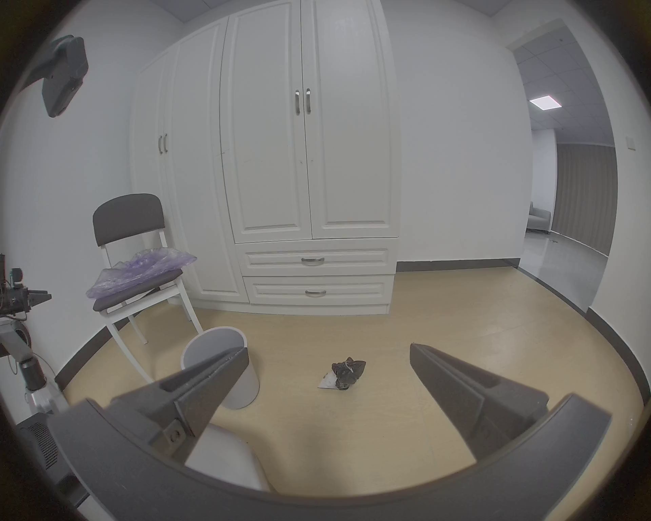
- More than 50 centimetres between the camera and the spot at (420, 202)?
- Yep.
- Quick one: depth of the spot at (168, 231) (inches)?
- 32.4 inches.
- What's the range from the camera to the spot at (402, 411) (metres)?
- 0.448 metres.
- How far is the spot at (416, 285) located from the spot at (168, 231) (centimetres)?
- 169.9 centimetres.
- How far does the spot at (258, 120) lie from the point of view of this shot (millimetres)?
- 602 millimetres.
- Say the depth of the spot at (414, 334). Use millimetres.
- 780 millimetres.
